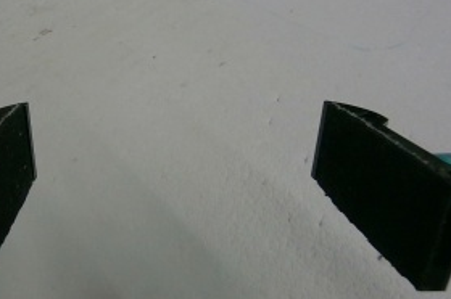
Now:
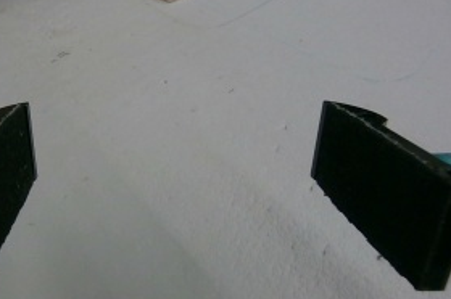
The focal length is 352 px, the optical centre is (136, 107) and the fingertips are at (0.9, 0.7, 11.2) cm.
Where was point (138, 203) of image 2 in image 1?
[131, 182]
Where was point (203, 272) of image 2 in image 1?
[200, 249]
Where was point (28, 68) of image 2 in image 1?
[9, 47]
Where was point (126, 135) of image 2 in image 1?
[115, 113]
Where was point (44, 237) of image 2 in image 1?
[36, 223]
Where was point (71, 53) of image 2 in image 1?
[54, 31]
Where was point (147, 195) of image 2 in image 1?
[139, 174]
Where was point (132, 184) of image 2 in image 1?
[124, 163]
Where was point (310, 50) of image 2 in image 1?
[299, 20]
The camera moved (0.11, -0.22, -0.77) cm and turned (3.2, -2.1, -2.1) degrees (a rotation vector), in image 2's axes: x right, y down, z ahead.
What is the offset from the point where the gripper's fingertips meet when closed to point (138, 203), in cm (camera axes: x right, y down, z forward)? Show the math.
Match in image 1: (131, 182)
Lens distortion: small
Corrected for the turn = (131, 182) rotated by (-3.2, 2.1, 2.1) degrees = (141, 203)
Parallax in x = 141 − 138 = 3 px, too small to triangulate
Estimated depth ≈ 17.4 cm
Right of the camera = (x − centre x) × depth / focal length = (138 − 136) × 17.4 / 352 = 0.1 cm
Down from the camera = (y − centre y) × depth / focal length = (203 − 107) × 17.4 / 352 = 4.7 cm
Offset = (right, down, depth) − fingertips = (0.1, 4.7, 17.4) − (0.9, 0.7, 11.2) = (-0.8, 4.0, 6.2) cm
Between the fingers? no
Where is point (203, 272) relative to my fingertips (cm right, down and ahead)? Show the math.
Match in image 1: (200, 249)
Lens distortion: small
Corrected for the turn = (200, 249) rotated by (-3.2, 2.1, 2.1) degrees = (209, 276)
Parallax in x = 209 − 203 = 6 px, too small to triangulate
Estimated depth ≈ 14.9 cm
Right of the camera = (x − centre x) × depth / focal length = (203 − 136) × 14.9 / 352 = 2.8 cm
Down from the camera = (y − centre y) × depth / focal length = (272 − 107) × 14.9 / 352 = 7.0 cm
Offset = (right, down, depth) − fingertips = (2.8, 7.0, 14.9) − (0.9, 0.7, 11.2) = (1.9, 6.3, 3.7) cm
Between the fingers? no
